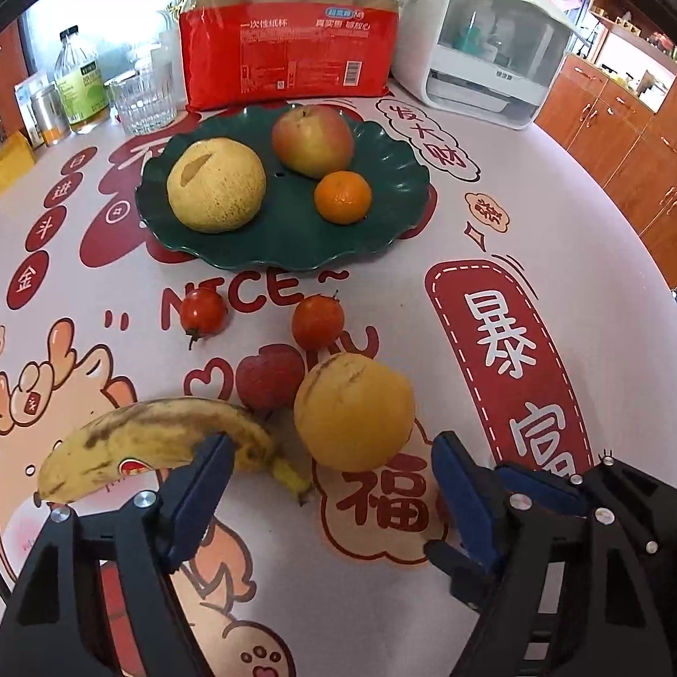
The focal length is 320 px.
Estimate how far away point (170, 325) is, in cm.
17.9
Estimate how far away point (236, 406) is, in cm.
14.2
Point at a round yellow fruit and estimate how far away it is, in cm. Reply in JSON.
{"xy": [355, 408], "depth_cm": 12.0}
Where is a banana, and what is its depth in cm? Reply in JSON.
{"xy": [158, 433], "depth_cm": 12.2}
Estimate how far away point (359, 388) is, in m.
0.121
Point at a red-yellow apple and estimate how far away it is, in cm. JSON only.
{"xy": [311, 137], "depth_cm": 19.3}
